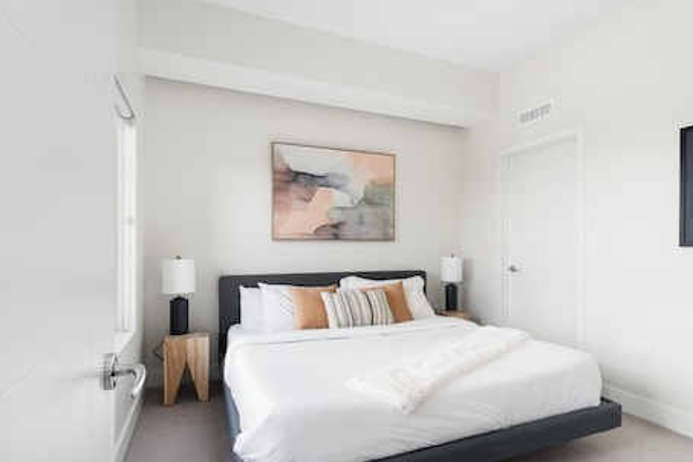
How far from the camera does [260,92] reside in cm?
374

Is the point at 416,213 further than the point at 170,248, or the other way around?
the point at 416,213

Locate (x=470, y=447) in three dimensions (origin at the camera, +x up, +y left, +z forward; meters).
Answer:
(-0.99, -0.57, 1.84)

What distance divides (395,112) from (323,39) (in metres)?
0.99

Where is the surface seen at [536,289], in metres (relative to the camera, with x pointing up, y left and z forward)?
(-0.53, -1.72, 3.66)

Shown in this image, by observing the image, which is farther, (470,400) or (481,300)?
(481,300)

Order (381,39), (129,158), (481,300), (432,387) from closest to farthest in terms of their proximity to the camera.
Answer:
(432,387) < (129,158) < (381,39) < (481,300)

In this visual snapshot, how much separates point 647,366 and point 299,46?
343cm

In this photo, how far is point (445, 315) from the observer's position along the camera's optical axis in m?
3.95

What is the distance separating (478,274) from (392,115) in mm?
1851

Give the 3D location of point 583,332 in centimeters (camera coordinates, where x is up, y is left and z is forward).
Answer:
(-79, -185, 312)

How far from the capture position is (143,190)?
3.40 metres

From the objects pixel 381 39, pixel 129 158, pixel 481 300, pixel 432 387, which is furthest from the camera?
pixel 481 300

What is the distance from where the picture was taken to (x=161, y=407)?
122 inches

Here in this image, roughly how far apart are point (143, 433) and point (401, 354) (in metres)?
1.67

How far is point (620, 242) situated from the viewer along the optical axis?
9.45ft

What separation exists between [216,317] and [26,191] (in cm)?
341

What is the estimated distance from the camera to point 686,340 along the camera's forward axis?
246 cm

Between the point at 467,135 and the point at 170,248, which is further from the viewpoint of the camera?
the point at 467,135

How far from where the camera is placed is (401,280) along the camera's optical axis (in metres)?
3.84

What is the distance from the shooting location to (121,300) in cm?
284

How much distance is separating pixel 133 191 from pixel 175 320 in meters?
1.01

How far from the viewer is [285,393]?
1774 mm
